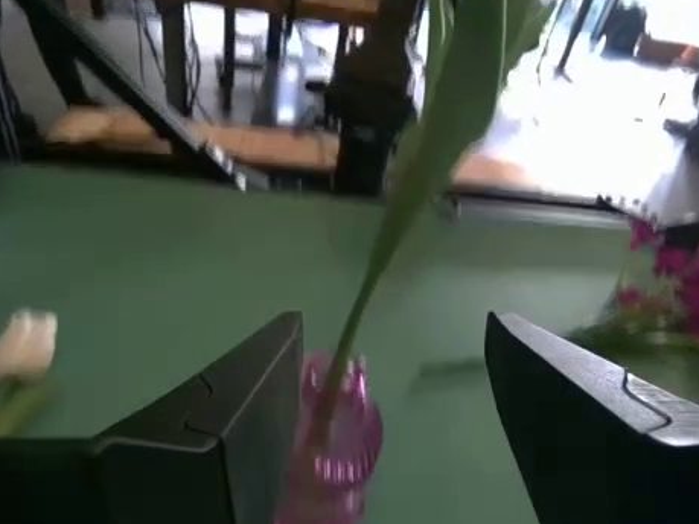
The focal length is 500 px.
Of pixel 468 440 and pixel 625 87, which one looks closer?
pixel 468 440

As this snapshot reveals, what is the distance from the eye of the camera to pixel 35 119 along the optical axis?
503 mm

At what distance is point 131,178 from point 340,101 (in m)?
0.24

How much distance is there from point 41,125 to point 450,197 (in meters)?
0.46

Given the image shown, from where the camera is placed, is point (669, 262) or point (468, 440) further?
point (669, 262)

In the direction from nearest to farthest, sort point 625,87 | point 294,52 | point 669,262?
point 669,262
point 294,52
point 625,87

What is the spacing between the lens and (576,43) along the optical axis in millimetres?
3993

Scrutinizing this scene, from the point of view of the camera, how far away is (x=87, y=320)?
0.38 m

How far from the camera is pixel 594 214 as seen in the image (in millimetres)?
628

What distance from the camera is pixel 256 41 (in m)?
2.78

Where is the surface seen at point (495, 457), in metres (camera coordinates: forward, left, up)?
(0.342, -0.102, -0.136)

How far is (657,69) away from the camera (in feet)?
12.73

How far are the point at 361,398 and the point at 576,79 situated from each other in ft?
14.49

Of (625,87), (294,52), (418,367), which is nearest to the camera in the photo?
(418,367)

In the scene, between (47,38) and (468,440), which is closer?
(468,440)

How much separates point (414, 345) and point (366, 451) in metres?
0.19

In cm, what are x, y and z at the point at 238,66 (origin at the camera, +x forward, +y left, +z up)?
(257.3, 58.1, 102.8)

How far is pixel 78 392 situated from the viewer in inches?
13.09

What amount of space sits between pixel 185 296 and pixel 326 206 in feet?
0.62

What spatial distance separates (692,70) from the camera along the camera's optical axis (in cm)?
367.1

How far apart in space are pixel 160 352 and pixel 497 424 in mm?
254

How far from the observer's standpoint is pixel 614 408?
64mm

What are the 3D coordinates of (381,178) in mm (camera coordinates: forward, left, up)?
(530, -35, 90)
